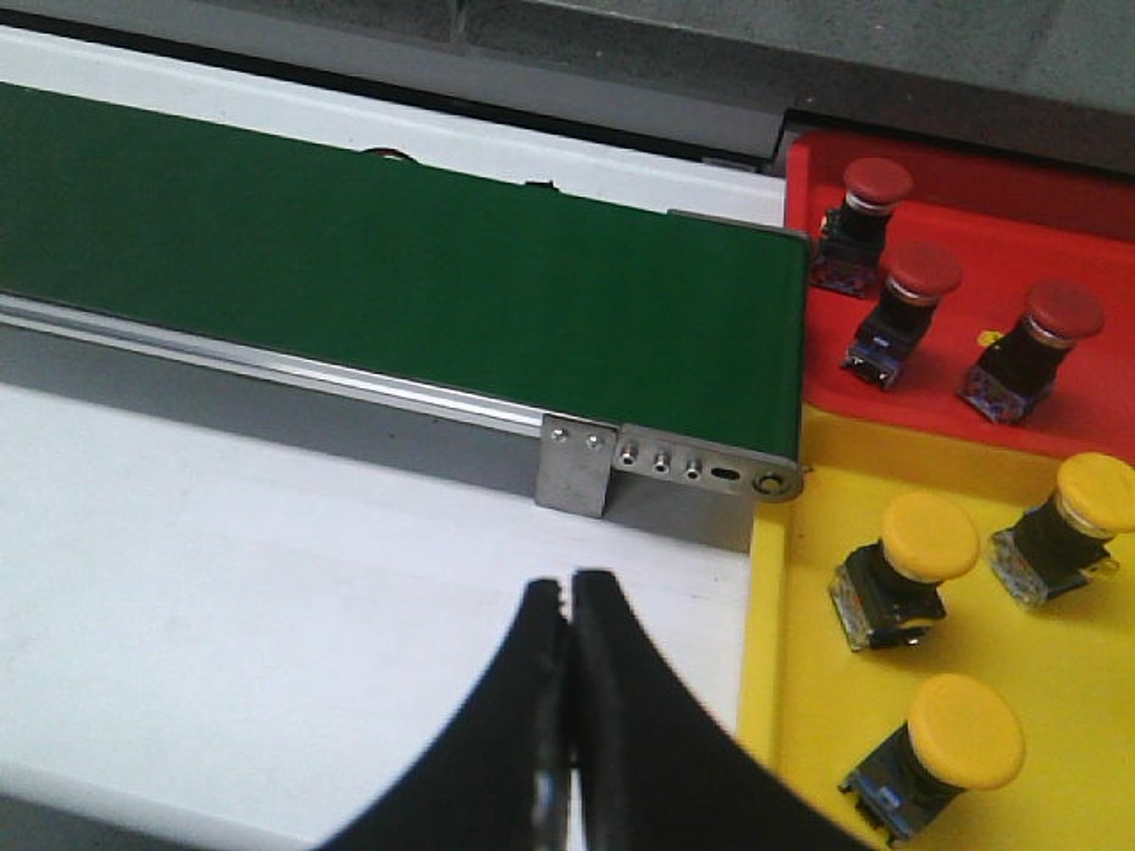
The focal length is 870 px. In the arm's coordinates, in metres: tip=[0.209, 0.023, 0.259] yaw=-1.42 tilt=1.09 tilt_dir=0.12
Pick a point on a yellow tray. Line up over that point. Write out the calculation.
Yellow tray: pixel (821, 701)
Spot straight below the gripper: below the image
Offset right in the image ≈ 0.116 m
Offset up in the image ≈ 0.099 m
Image right, in the arm's axes = (cos(yaw), sin(yaw)) = (cos(-1.42), sin(-1.42)) = (0.150, -0.989)
Image up, in the arm's axes = (-sin(yaw), cos(yaw)) = (0.989, 0.150)
Move = offset right * image right + offset up * image up = 0.116 * (0.150, -0.989) + 0.099 * (0.989, 0.150) = (0.115, -0.100) m
Target = tip + move = (0.209, 0.023) + (0.115, -0.100) = (0.324, -0.077) m
Distance to move = sqrt(0.115^2 + (-0.100)^2) = 0.152 m
Already lined up (within 0.02 m)? 0.152 >= 0.02, so no
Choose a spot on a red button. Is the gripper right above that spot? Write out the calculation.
Red button: pixel (1057, 305)
Spot straight below the gripper: below the image
Offset right in the image ≈ 0.244 m
Offset up in the image ≈ 0.261 m
Image right, in the arm's axes = (cos(yaw), sin(yaw)) = (cos(-1.42), sin(-1.42)) = (0.150, -0.989)
Image up, in the arm's axes = (-sin(yaw), cos(yaw)) = (0.989, 0.150)
Move = offset right * image right + offset up * image up = 0.244 * (0.150, -0.989) + 0.261 * (0.989, 0.150) = (0.295, -0.202) m
Target = tip + move = (0.209, 0.023) + (0.295, -0.202) = (0.504, -0.179) m
Distance to move = sqrt(0.295^2 + (-0.202)^2) = 0.358 m
Lined up (within 0.02 m)? 0.358 >= 0.02, so no
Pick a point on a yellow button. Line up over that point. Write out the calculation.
Yellow button: pixel (967, 736)
Spot straight below the gripper: below the image
Offset right in the image ≈ 0.137 m
Offset up in the image ≈ 0.056 m
Image right, in the arm's axes = (cos(yaw), sin(yaw)) = (cos(-1.42), sin(-1.42)) = (0.150, -0.989)
Image up, in the arm's axes = (-sin(yaw), cos(yaw)) = (0.989, 0.150)
Move = offset right * image right + offset up * image up = 0.137 * (0.150, -0.989) + 0.056 * (0.989, 0.150) = (0.076, -0.127) m
Target = tip + move = (0.209, 0.023) + (0.076, -0.127) = (0.285, -0.104) m
Distance to move = sqrt(0.076^2 + (-0.127)^2) = 0.148 m
Already lined up (within 0.02 m)? 0.148 >= 0.02, so no
